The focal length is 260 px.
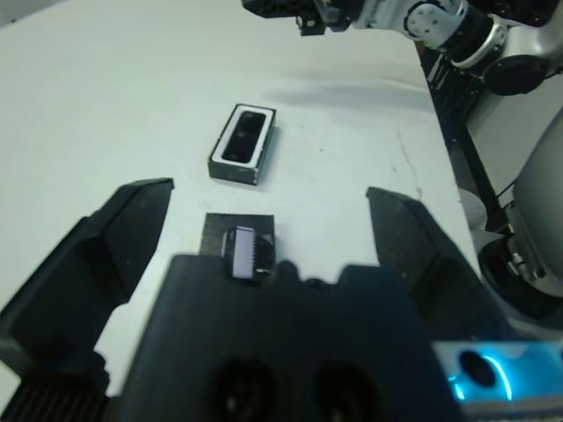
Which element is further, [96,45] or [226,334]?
[96,45]

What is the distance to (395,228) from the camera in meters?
0.09

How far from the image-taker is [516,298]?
0.34 meters

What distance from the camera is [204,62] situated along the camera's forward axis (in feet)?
1.33

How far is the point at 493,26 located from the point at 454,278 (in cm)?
39.1

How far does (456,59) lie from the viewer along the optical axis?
0.32 m

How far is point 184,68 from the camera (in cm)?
39.1

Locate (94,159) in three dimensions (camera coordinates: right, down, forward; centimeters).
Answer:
(-17.4, -5.4, 26.3)

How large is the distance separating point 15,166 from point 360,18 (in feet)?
1.29

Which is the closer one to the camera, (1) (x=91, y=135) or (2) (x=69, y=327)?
(2) (x=69, y=327)

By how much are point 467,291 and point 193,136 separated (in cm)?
28.8

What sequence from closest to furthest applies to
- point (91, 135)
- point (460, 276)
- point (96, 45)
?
point (460, 276) < point (91, 135) < point (96, 45)

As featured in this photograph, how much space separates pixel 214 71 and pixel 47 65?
248mm

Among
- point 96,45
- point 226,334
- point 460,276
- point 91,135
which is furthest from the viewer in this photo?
point 96,45

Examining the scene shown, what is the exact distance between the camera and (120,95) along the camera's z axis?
0.34 metres

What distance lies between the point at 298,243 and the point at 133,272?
14.7 centimetres

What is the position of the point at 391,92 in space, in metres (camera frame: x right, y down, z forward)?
(0.184, -0.175, 0.379)

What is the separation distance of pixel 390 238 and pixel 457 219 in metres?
0.20

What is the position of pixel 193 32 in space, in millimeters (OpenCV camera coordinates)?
(-132, -332, 476)

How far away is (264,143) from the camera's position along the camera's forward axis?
0.865 ft

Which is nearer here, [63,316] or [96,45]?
[63,316]

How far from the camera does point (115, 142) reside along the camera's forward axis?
0.28 m

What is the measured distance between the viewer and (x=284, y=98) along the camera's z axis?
354mm
